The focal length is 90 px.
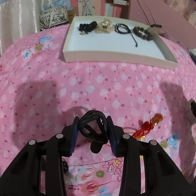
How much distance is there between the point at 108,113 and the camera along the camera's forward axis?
15.4 centimetres

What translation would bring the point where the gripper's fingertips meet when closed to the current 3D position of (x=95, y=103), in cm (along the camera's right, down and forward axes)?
(0.3, -2.4, 2.8)

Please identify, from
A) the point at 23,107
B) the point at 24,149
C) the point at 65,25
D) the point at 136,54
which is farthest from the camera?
the point at 65,25

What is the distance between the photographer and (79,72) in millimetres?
182

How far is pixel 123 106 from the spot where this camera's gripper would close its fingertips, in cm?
6.3

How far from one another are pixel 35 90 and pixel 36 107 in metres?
0.04

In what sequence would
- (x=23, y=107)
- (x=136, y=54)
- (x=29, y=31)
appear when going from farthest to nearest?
(x=29, y=31)
(x=136, y=54)
(x=23, y=107)

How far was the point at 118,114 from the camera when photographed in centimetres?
15.4

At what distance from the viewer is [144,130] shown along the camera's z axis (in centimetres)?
14.3

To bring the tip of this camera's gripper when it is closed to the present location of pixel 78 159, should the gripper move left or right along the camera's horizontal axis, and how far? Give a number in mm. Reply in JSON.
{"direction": "left", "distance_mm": 20}

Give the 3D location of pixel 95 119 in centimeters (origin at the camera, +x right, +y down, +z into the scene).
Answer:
(-0.3, 2.5, 10.8)

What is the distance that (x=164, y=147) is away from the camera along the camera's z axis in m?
0.13

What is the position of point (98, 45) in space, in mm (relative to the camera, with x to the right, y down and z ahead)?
(3, -137, 219)

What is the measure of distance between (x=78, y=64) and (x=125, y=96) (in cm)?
11.8

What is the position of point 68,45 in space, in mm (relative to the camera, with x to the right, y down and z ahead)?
(-73, -131, 197)

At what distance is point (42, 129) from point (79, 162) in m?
0.08

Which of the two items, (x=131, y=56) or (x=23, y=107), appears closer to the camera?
(x=23, y=107)

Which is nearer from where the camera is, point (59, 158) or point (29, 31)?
point (59, 158)

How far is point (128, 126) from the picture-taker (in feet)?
0.48

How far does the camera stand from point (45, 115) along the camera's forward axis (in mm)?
142

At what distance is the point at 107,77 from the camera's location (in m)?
0.18

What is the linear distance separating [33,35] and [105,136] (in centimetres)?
41.6

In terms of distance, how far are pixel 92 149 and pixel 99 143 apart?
0.01 m

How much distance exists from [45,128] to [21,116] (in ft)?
0.20

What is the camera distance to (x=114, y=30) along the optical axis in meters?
0.26

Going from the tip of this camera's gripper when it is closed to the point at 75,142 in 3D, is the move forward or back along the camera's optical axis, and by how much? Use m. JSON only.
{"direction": "back", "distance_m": 0.049}
